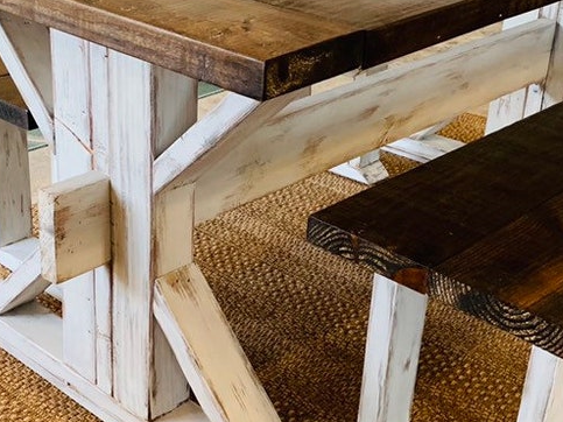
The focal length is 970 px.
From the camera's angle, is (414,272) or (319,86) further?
(319,86)

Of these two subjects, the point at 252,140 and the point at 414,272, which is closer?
the point at 414,272

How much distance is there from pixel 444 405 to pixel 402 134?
0.48 metres

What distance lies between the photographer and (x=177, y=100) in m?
1.22

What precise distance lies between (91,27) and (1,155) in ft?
3.07

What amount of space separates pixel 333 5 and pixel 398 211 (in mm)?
377

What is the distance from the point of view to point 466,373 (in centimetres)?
168

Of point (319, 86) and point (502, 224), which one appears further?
point (319, 86)

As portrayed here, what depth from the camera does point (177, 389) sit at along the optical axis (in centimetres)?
144

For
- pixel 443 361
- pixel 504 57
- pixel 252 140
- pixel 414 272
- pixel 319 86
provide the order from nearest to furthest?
pixel 414 272, pixel 252 140, pixel 443 361, pixel 504 57, pixel 319 86

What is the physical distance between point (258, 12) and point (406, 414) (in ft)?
2.41

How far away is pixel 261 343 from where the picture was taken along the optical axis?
172 cm

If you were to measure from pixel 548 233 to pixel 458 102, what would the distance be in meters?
0.67

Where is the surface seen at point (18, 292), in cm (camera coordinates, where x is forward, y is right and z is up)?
(161, -45, -14)

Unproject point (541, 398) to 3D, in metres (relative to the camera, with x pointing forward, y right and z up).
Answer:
(1.19, 0.31, -0.22)

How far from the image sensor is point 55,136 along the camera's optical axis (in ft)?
4.44

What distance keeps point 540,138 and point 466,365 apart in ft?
1.39

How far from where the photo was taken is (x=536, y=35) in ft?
6.91

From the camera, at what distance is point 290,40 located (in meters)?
0.83

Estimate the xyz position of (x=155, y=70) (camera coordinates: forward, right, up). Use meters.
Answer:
(1.16, -0.15, 0.17)

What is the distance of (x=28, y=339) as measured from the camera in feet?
5.20

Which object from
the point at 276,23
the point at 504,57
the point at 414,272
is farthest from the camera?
the point at 504,57

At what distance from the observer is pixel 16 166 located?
182 cm
